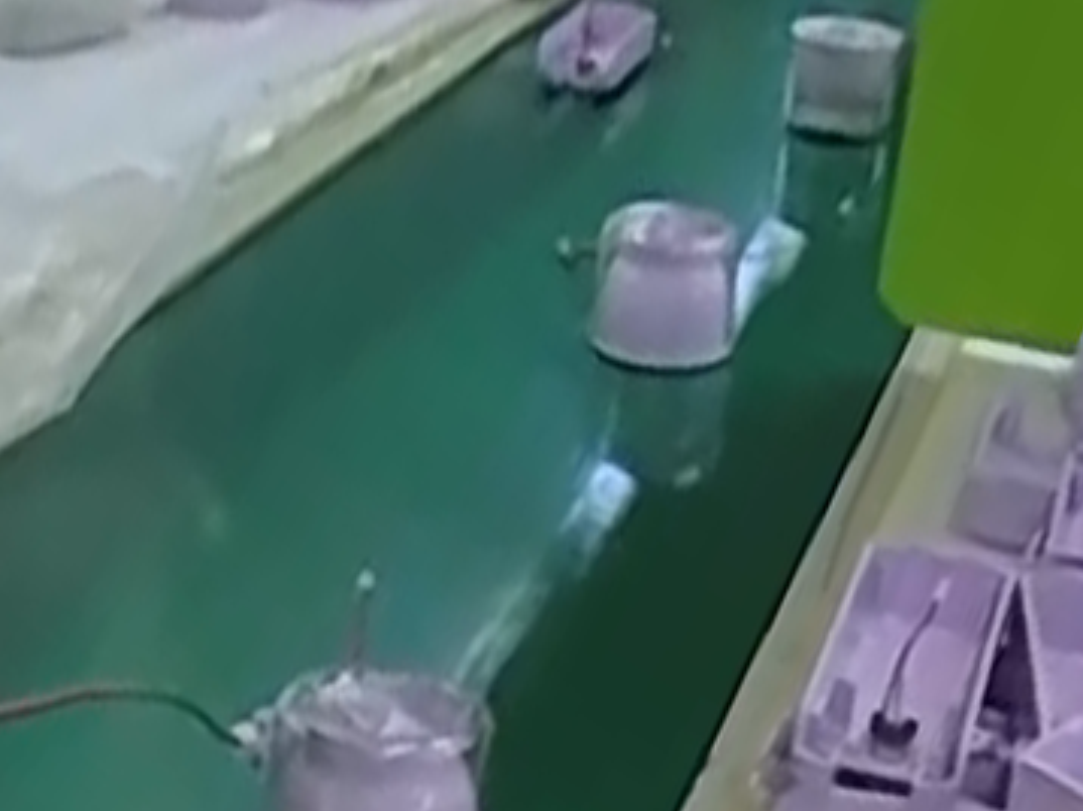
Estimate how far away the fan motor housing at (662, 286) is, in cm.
96.0
